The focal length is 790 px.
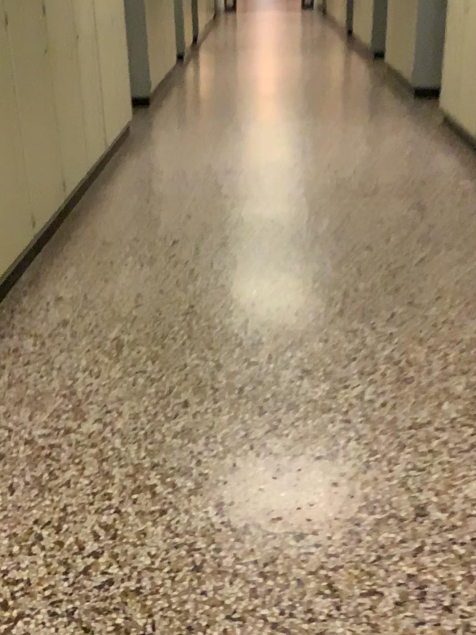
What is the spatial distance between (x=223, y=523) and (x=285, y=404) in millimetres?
647

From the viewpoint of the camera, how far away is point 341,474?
7.52 feet

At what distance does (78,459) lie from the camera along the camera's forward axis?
2371 mm

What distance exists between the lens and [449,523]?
2.09 metres

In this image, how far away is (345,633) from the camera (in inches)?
69.2

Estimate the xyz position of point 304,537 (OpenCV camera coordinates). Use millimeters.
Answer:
(169, 560, 2048)

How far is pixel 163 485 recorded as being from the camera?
88.7 inches

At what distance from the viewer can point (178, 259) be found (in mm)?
3941

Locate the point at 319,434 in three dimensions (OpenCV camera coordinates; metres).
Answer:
(0.25, 0.36, 2.49)

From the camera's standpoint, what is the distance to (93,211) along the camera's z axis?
468 centimetres

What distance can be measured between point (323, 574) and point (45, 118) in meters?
2.93

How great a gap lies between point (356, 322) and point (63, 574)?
171 cm

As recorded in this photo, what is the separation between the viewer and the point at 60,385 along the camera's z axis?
2.79m

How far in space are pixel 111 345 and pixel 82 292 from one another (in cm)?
58

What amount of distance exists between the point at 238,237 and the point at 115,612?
2.67 m

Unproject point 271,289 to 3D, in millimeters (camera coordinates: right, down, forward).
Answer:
(150, -128, 3585)

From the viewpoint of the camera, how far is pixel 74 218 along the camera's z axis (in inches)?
180
